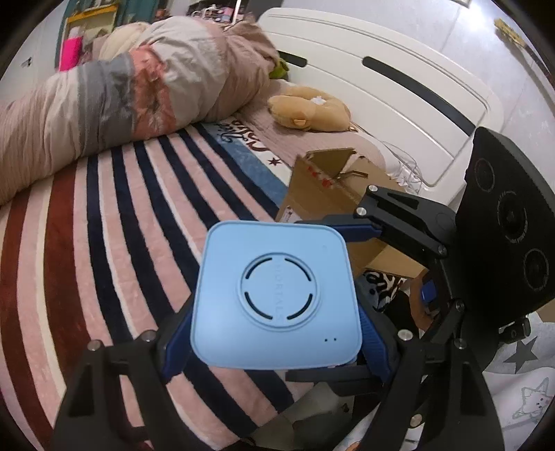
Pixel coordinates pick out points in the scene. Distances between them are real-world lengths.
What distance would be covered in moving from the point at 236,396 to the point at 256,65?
0.766 meters

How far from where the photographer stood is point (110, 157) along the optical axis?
38.8 cm

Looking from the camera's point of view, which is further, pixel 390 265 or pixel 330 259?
pixel 390 265

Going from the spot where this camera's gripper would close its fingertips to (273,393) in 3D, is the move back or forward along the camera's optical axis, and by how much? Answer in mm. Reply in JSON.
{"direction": "forward", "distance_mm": 88}

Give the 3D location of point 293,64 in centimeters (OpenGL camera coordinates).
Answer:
(8.7, 89.9, -84.9)

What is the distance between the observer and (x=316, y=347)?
0.278 feet

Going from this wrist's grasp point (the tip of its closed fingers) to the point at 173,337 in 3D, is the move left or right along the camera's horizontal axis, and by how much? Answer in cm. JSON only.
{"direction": "left", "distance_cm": 4.2}

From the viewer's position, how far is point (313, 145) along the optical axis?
519mm

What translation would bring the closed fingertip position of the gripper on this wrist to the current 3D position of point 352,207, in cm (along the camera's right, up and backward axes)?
(8.1, 6.4, -8.7)

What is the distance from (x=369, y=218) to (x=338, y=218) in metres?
0.022

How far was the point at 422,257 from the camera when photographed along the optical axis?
116 millimetres

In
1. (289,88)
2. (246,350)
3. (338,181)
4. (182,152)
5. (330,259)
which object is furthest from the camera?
(289,88)

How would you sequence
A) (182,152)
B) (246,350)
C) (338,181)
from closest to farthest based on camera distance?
(246,350), (338,181), (182,152)

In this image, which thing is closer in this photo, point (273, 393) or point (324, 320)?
point (324, 320)

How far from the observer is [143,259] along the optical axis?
0.276 metres

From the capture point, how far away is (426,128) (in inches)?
22.03

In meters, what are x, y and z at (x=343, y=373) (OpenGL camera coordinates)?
(0.031, -0.063, -0.079)

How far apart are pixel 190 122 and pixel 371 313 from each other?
0.671m

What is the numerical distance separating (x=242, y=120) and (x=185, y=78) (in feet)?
0.996

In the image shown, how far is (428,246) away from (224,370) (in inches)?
9.93

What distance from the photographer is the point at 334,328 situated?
0.090 metres

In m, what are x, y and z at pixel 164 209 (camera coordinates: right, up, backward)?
(-0.205, 0.048, -0.350)

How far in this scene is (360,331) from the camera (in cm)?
9.0

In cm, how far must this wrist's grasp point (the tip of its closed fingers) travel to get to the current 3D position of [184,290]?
19.7

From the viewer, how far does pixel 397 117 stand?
24.57 inches

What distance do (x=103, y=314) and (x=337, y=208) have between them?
13.12 inches

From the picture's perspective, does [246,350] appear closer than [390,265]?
Yes
